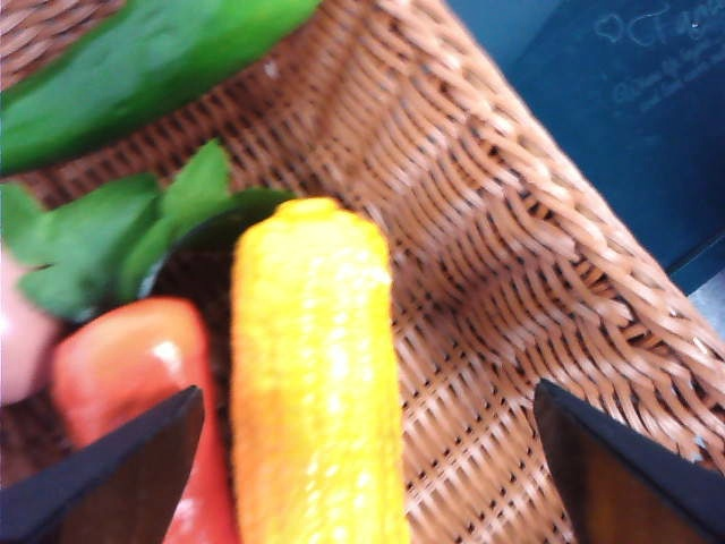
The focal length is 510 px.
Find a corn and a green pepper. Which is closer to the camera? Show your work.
Corn: pixel (316, 385), depth ≈ 12.5 cm
Green pepper: pixel (136, 68), depth ≈ 14.9 cm
Comparison: 12.5 < 14.9
Closer: corn
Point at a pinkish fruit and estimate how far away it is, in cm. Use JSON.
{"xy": [17, 353], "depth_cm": 13.9}
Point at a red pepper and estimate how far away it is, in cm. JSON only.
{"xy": [147, 385], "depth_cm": 13.0}
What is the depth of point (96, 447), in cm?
9.1
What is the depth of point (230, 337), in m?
0.155
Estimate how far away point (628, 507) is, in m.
0.085
